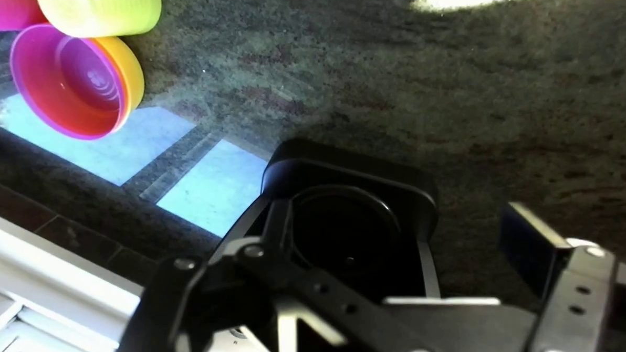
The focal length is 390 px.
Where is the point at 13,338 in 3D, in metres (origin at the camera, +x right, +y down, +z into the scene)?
(-0.413, 0.224, 0.542)

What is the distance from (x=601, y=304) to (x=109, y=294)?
57.8cm

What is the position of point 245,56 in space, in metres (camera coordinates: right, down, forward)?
(-0.072, -0.128, 0.414)

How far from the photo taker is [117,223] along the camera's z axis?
582mm

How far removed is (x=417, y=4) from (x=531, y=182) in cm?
22.2

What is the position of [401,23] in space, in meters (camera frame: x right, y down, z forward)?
(0.084, -0.144, 0.362)

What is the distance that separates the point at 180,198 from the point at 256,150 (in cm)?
14.3

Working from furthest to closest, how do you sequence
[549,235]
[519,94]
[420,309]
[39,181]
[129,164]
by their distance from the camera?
[39,181], [129,164], [519,94], [549,235], [420,309]

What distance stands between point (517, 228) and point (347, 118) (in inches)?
11.49

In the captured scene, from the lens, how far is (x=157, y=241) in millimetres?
581

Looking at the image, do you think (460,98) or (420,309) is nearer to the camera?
(420,309)

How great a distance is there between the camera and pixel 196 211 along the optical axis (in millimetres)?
536

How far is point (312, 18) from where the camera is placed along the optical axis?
0.378m

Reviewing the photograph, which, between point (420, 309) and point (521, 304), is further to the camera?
point (521, 304)

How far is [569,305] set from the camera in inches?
3.35

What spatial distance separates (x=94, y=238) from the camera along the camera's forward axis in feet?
1.946

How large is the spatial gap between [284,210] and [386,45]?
28.1 centimetres

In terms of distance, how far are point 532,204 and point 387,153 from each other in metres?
0.168

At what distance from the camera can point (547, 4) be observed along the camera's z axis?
0.329m

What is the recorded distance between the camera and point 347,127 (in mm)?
426

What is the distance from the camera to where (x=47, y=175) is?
0.568m

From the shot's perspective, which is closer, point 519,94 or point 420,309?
point 420,309

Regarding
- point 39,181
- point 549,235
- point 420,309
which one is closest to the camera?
point 420,309
